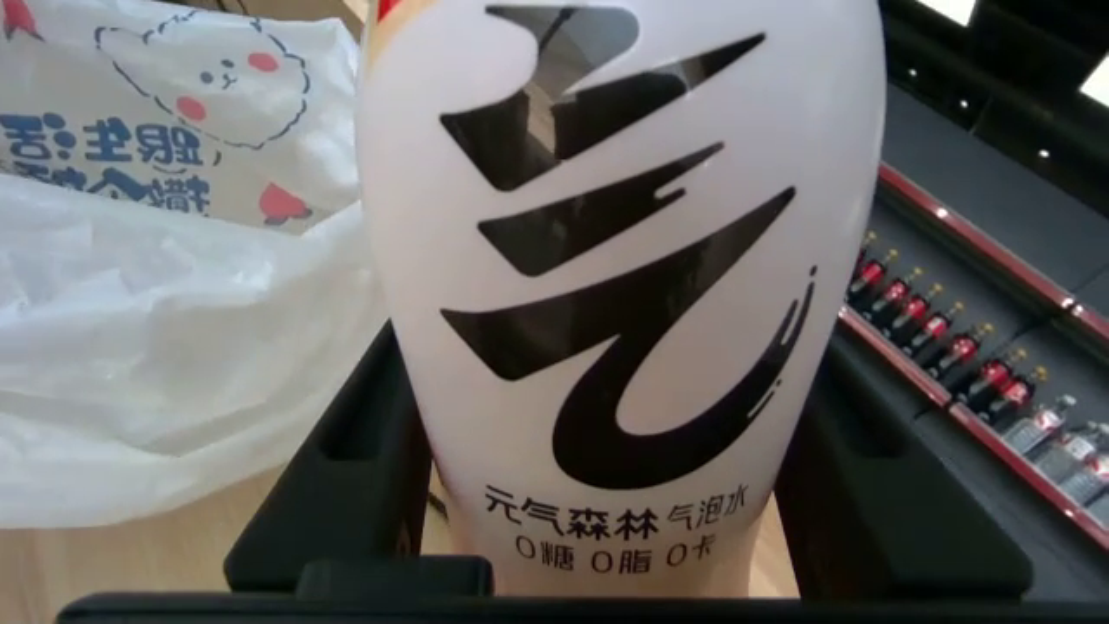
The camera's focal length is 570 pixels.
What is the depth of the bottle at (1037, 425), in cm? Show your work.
Real span ≈ 18.6 cm
Edge pixels: (1011, 446), (1073, 399)
Span in the image = √((1073 - 1011)² + (446 - 399)²) = 78 px
Depth = focal length · real span / span in the image = 570 · 18.6 / 78 = 135.9 cm
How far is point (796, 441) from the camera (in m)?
0.090
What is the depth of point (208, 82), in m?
0.282
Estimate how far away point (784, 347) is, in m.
0.070
